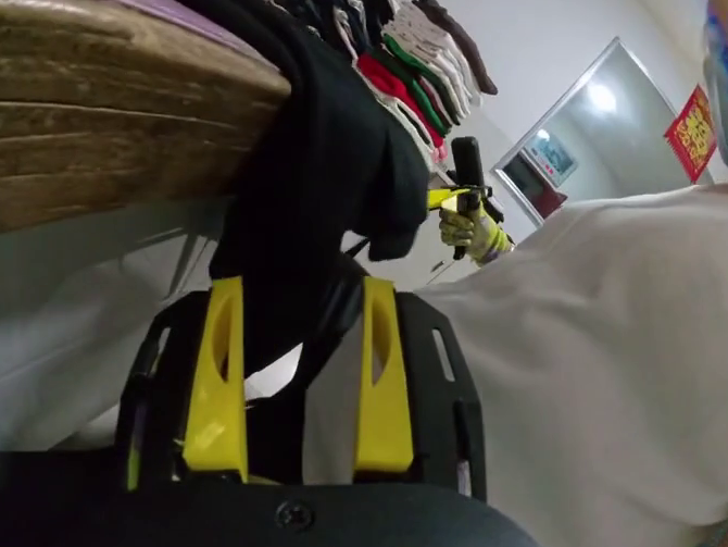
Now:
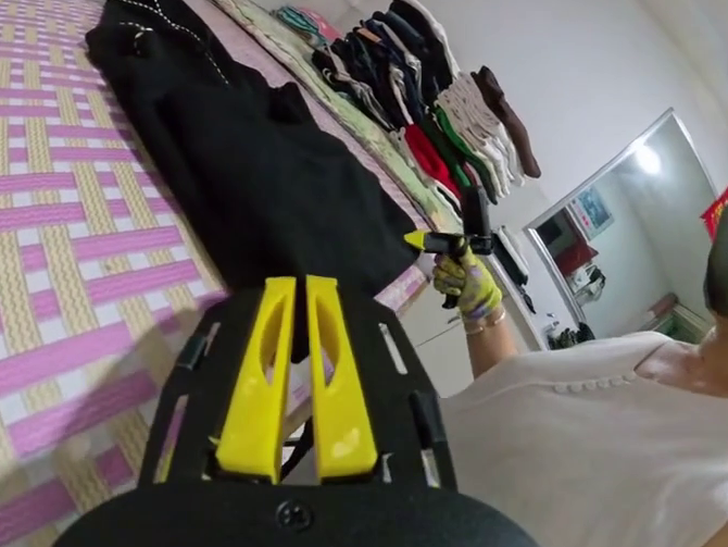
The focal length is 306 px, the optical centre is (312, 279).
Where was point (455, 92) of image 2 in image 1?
[400, 20]
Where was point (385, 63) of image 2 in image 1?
[328, 6]
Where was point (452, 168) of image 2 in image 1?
[409, 84]
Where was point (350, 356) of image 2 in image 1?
moved
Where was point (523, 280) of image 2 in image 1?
[500, 217]
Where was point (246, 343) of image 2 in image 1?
moved
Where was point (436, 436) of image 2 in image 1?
on the gripper
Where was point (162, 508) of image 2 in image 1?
on the gripper
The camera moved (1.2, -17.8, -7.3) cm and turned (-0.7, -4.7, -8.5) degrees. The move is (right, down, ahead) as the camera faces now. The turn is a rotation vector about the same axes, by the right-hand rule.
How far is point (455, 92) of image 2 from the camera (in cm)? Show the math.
Same point in image 1: (400, 20)
Lens distortion: too large to triangulate
Depth ≈ 69.5 cm
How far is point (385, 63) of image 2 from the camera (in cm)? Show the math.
Same point in image 1: (328, 6)
Lens distortion: too large to triangulate
Depth ≈ 76.9 cm
